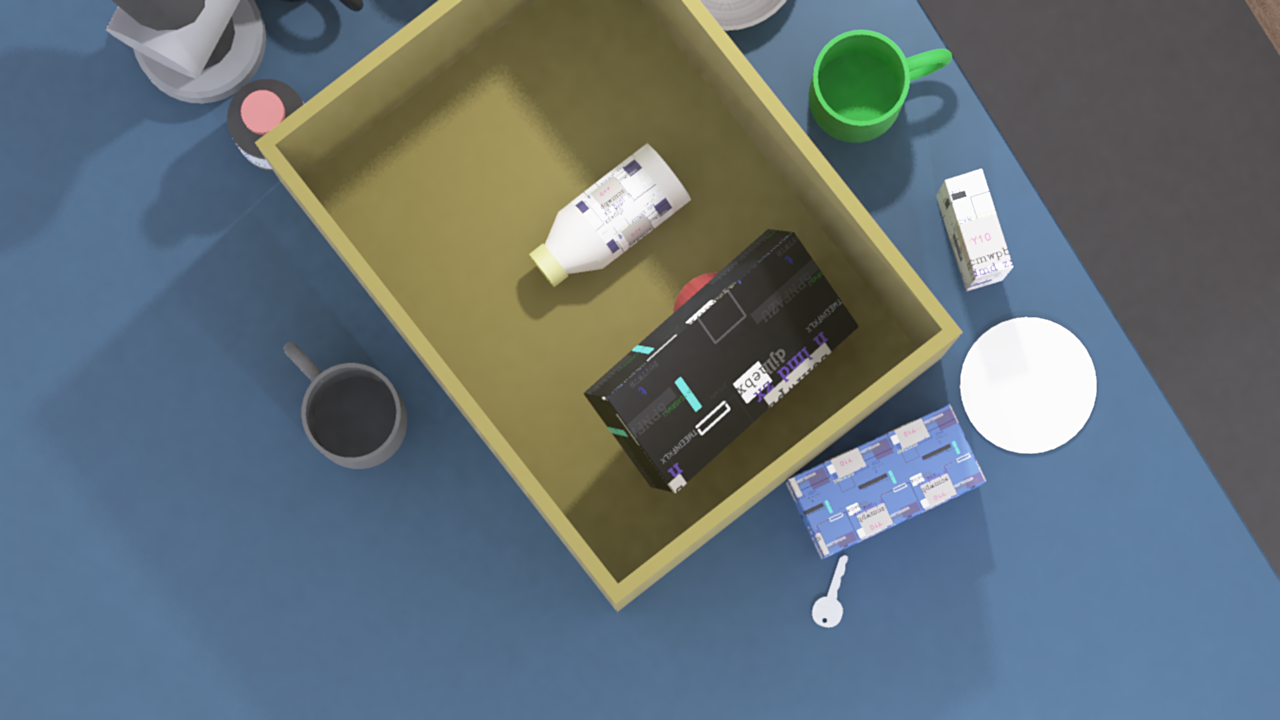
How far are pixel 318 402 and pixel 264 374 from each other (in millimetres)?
45

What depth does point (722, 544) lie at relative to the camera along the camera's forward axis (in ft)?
10.541

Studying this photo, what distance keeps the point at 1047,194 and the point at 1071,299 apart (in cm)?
73.7

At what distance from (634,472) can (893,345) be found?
8.29 inches

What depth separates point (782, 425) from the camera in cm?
321.7

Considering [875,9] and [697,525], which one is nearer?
[697,525]

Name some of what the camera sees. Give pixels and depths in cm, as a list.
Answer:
- coaster [1028, 385]: 321.8 cm
- box [721, 360]: 311.4 cm

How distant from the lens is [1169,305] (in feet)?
12.952

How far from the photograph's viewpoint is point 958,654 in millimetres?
3207

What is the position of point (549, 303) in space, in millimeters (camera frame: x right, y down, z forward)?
(-66, -41, 3224)

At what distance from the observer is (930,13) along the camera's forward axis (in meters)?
3.969

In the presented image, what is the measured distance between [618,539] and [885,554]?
0.639 ft

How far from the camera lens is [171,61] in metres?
3.060

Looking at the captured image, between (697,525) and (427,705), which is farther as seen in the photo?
(427,705)

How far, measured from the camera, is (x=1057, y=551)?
3.213 metres

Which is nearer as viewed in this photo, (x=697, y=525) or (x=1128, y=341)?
(x=697, y=525)

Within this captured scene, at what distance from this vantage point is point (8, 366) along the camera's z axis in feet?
10.576

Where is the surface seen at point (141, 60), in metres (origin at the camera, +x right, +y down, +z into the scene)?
(-0.362, -0.218, 3.208)
